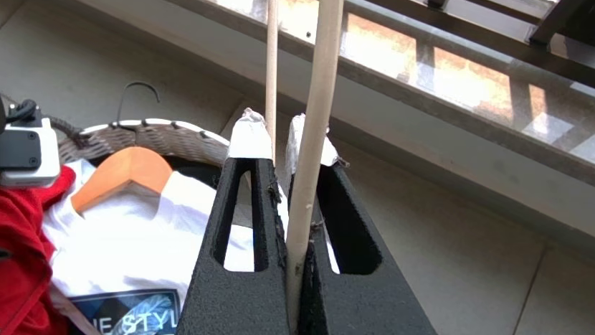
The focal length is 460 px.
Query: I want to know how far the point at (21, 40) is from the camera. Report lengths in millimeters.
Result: ~957 millimeters
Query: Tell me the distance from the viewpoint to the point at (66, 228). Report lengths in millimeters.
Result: ~473 millimeters
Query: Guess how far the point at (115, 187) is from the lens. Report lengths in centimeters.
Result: ~50.5 centimeters
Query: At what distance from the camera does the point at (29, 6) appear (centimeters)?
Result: ~98.2 centimeters
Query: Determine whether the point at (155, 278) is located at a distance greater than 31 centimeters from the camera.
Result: yes
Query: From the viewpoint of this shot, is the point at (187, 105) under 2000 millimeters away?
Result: yes
